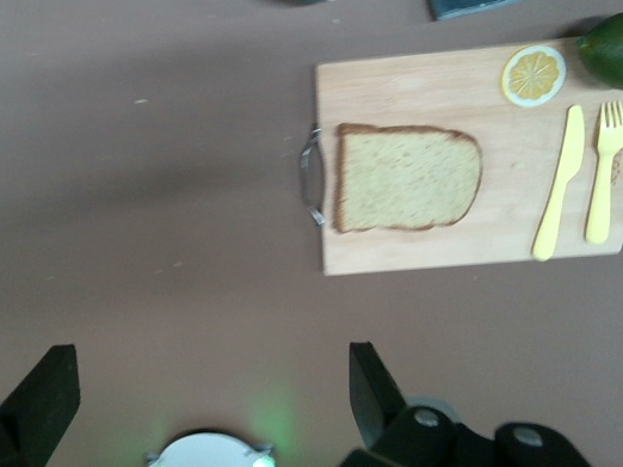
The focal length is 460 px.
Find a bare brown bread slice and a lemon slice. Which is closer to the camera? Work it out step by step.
Bare brown bread slice: at (407, 176), depth ~ 48.2 cm
Lemon slice: at (534, 74), depth ~ 43.7 cm
Comparison: 43.7 < 48.2
Closer to the camera: lemon slice
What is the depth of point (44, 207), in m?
0.51
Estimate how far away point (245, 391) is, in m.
0.61
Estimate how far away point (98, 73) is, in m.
0.46
